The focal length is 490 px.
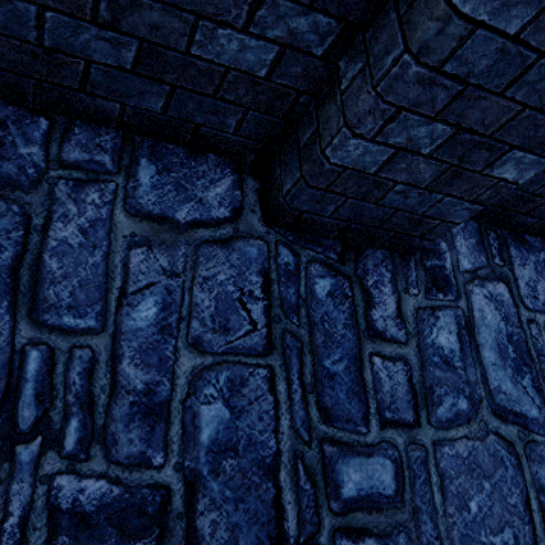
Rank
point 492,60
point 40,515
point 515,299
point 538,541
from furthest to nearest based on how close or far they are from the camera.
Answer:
point 515,299 → point 538,541 → point 492,60 → point 40,515

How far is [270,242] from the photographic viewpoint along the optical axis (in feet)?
8.43

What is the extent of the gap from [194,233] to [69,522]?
1.34 meters

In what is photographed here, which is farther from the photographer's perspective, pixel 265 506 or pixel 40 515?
pixel 265 506

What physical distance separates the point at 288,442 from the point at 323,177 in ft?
3.94

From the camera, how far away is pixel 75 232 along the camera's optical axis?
2.11 m

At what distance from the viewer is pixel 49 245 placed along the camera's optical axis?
2028 millimetres

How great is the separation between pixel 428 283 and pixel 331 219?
31.5 inches

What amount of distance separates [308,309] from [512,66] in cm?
132

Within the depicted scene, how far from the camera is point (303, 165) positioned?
2.33m

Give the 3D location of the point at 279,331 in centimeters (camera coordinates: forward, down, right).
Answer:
(236, 29, 2)

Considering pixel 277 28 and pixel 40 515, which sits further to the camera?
pixel 277 28

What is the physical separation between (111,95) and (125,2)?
0.48 meters

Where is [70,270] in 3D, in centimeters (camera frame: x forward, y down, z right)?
(202, -1, -87)

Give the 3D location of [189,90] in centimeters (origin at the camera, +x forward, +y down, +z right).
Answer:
(225, -83, -39)

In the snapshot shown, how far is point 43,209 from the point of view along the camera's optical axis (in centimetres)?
209

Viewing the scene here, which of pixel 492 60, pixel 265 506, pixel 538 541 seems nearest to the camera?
pixel 492 60

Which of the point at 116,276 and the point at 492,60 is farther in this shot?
the point at 116,276

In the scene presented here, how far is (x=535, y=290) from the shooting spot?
134 inches

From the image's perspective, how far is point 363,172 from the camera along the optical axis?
2.25 meters

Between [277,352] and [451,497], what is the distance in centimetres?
111

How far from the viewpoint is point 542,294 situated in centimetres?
341

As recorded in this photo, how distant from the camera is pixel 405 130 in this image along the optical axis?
203 centimetres
